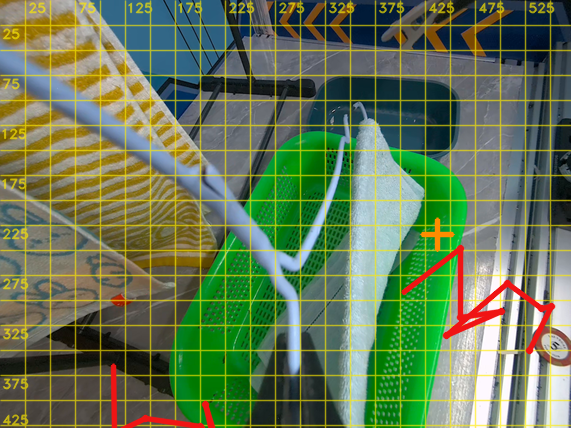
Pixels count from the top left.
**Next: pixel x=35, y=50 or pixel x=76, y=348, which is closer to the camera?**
Weighing pixel x=35, y=50 against pixel x=76, y=348 for camera distance, the nearer is pixel x=35, y=50.

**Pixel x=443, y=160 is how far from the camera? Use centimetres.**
The distance between the lens and pixel x=443, y=160 is 41.7 cm.

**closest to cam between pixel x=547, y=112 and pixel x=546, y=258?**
For pixel x=547, y=112 versus pixel x=546, y=258, closer to the camera is pixel x=546, y=258.

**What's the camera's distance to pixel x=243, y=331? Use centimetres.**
The distance from the camera to pixel x=243, y=331 is 36.5 cm.

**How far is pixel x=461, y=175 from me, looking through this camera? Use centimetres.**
The distance between the lens and pixel x=461, y=175 is 40.0 cm.

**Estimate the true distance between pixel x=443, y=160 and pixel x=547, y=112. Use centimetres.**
The direct distance between pixel x=443, y=160 and pixel x=547, y=112 works out to 21.6 cm.

